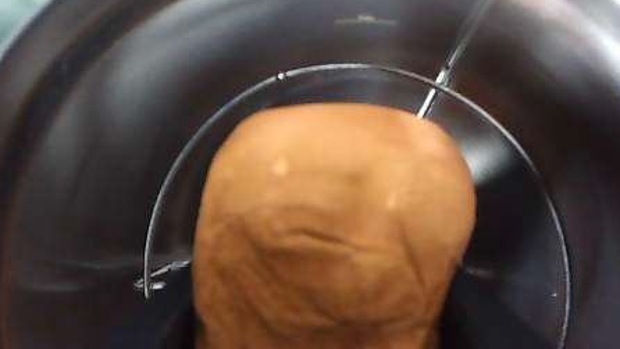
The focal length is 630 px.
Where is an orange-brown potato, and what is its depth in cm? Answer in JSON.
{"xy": [335, 217], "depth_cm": 9.3}
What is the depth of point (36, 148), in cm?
11.8
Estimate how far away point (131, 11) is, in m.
0.111
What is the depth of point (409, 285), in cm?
9.3
